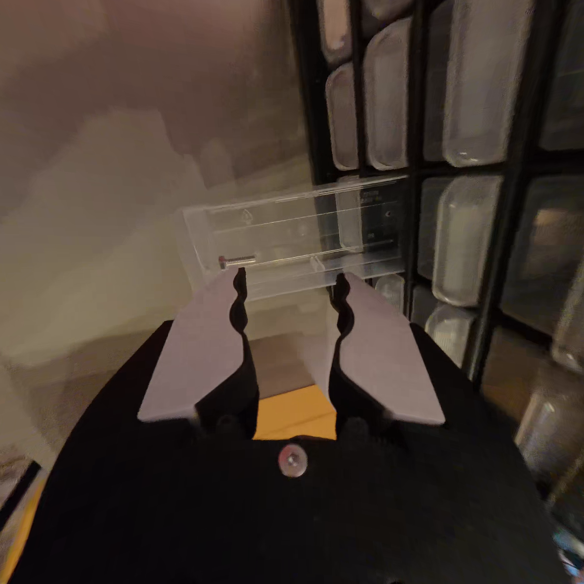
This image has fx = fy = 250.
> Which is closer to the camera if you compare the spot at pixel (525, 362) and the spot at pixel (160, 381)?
the spot at pixel (160, 381)
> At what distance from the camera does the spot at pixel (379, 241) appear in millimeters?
176 mm
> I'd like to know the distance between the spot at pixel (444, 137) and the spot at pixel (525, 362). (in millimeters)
92 mm
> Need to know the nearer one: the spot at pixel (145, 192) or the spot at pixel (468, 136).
the spot at pixel (468, 136)
